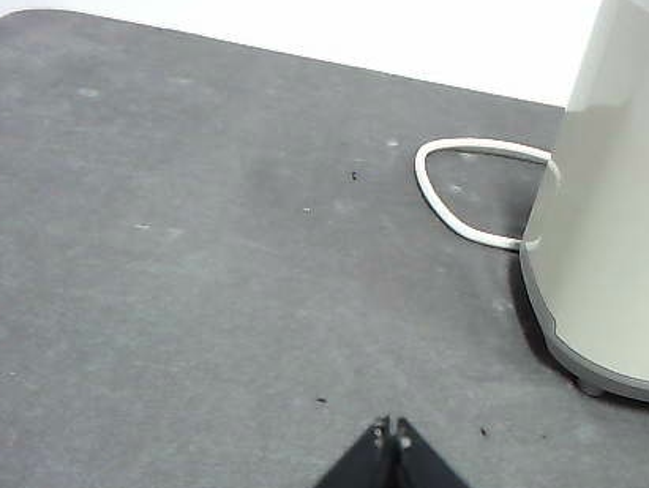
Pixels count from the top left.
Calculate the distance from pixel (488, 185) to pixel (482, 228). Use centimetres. Estimated: 7.8 cm.
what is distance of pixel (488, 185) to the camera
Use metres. Around 0.548 m.
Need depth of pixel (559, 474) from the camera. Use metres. Estimated at 0.291 m.
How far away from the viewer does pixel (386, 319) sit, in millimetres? Close to 374 mm.
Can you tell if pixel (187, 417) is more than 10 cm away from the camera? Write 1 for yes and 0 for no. 1
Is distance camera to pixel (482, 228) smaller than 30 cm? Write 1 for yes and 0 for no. 0
